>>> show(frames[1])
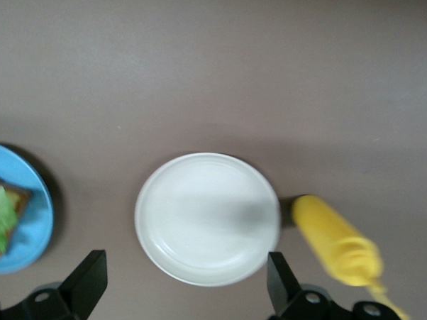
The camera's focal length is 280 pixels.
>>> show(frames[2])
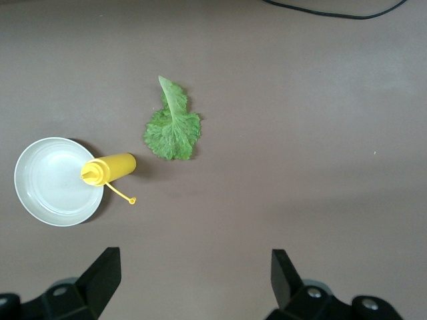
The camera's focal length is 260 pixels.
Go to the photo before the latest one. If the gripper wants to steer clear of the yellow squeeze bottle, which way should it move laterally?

left

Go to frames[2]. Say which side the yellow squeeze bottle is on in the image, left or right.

left

